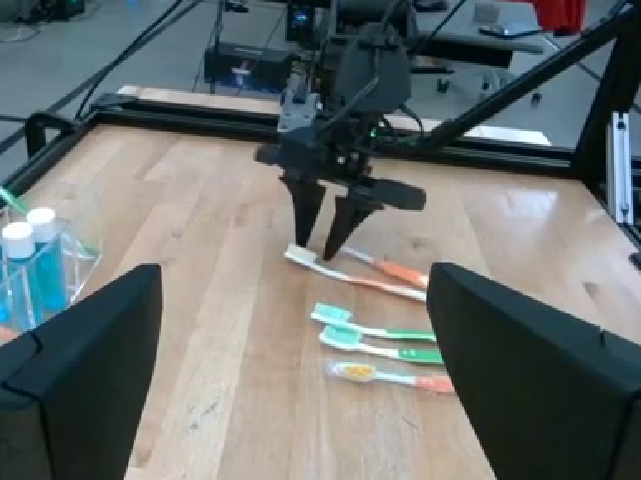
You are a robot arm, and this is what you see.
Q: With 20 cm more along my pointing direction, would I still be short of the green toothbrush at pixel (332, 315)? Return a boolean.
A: True
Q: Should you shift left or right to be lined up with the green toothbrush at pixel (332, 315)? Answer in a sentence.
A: To center on the green toothbrush at pixel (332, 315), the arm must translate right.
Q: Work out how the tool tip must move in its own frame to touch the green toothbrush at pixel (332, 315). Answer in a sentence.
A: Move 6.8 cm to the right, 21.5 cm down and 31.4 cm forward.
